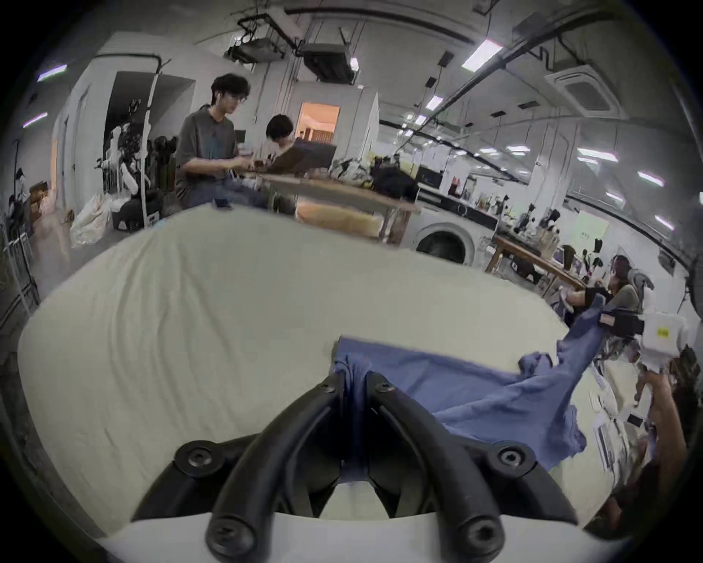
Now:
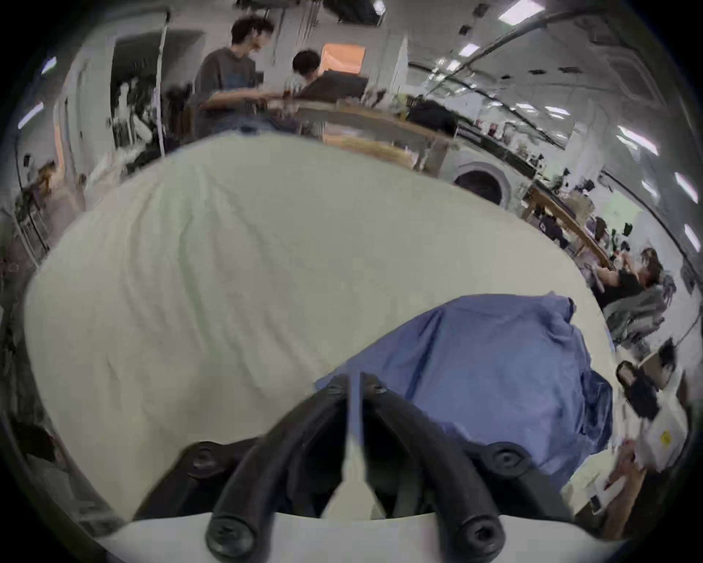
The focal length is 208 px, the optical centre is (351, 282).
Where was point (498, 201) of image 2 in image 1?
[462, 259]
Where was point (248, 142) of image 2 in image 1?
[222, 218]
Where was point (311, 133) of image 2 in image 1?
[284, 203]
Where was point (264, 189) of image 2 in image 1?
[230, 279]
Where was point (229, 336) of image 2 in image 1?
[201, 416]
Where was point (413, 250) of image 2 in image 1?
[359, 337]
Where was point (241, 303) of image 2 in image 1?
[209, 391]
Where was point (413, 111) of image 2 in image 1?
[376, 181]
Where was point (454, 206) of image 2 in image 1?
[410, 278]
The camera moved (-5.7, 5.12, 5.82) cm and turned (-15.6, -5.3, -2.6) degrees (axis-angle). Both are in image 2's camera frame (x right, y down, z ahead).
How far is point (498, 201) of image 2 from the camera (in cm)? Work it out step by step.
Same point in image 1: (462, 259)
Lens distortion: too large to triangulate
Depth by eye ~ 105.3 cm
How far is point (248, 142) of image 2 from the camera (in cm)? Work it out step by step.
Same point in image 1: (222, 218)
Lens distortion: too large to triangulate
Depth by eye ~ 60.1 cm
